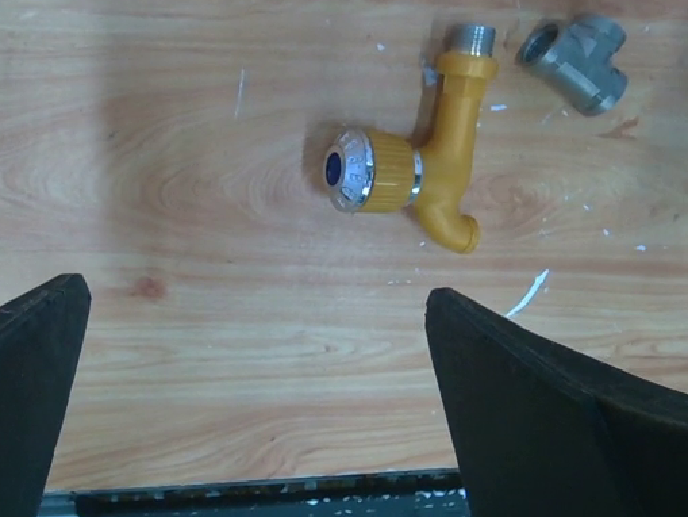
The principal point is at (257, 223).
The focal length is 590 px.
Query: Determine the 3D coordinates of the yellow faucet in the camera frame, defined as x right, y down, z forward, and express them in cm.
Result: (5.5, -2.0, 25.4)
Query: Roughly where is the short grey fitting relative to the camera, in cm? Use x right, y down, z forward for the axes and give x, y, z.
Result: (14.4, -8.0, 26.9)
